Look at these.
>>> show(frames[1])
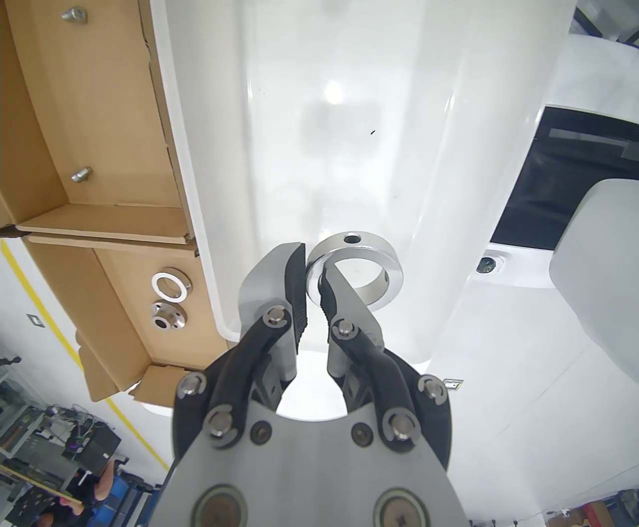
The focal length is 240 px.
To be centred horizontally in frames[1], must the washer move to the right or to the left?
Right
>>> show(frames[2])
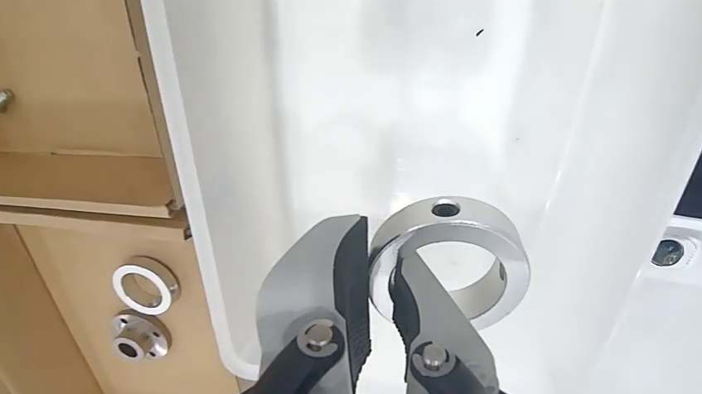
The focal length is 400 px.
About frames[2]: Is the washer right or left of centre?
Left
